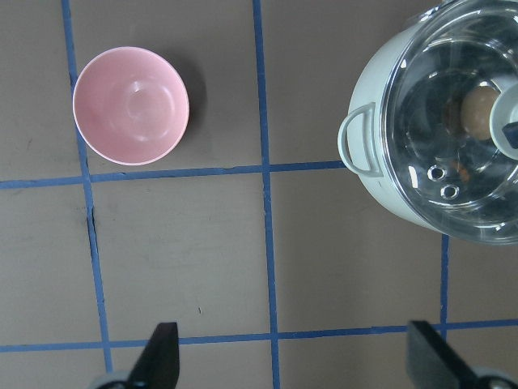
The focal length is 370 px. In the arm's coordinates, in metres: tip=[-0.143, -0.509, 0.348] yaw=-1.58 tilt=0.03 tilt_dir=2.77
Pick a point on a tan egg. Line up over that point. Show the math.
Tan egg: pixel (477, 104)
Where the gripper would land: (272, 205)
Error right in the picture ≈ 0.226 m
Error up in the picture ≈ 0.120 m
Picture right, in the arm's axes = (cos(yaw), sin(yaw)) = (cos(-1.58), sin(-1.58)) = (-0.009, -1.000)
Picture up, in the arm's axes = (-sin(yaw), cos(yaw)) = (1.000, -0.009)
Move = error right × picture right + error up × picture up = 0.226 × (-0.009, -1.000) + 0.120 × (1.000, -0.009) = (0.118, -0.227) m
New position = tip + move = (-0.143, -0.509) + (0.118, -0.227) = (-0.025, -0.736) m
Length of the move = √(0.118² + (-0.227)²) = 0.256 m
Lined up before moving (within 0.02 m)? 0.256 ≥ 0.02, so no
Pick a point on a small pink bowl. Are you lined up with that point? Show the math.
Small pink bowl: pixel (130, 104)
Where the gripper would land: (272, 205)
Error right in the picture ≈ -0.178 m
Error up in the picture ≈ 0.132 m
Picture right, in the arm's axes = (cos(yaw), sin(yaw)) = (cos(-1.58), sin(-1.58)) = (-0.009, -1.000)
Picture up, in the arm's axes = (-sin(yaw), cos(yaw)) = (1.000, -0.009)
Move = error right × picture right + error up × picture up = -0.178 × (-0.009, -1.000) + 0.132 × (1.000, -0.009) = (0.134, 0.177) m
New position = tip + move = (-0.143, -0.509) + (0.134, 0.177) = (-0.009, -0.332) m
Length of the move = √(0.134² + 0.177²) = 0.222 m
Lined up (within 0.02 m)? 0.222 ≥ 0.02, so no
